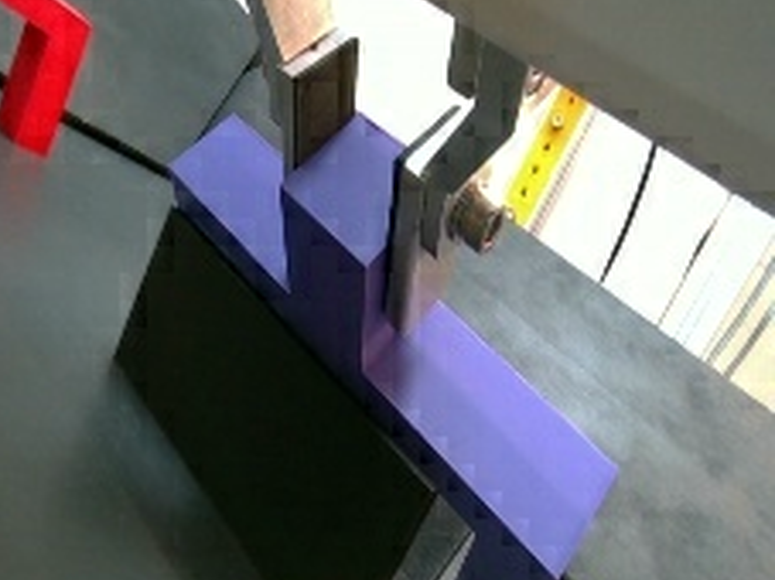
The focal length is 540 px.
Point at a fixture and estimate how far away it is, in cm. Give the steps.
Pixel: (257, 465)
Edge pixels: (202, 485), (336, 379)
Apparent size = √((336 − 202)² + (485 − 379)²) = 171 px
Physical size ≈ 5.4 cm
Depth = focal length × physical size / apparent size = 540 × 5.4 / 171 = 17.1 cm
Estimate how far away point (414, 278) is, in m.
0.127
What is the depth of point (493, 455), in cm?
14.0
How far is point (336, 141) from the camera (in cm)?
14.3
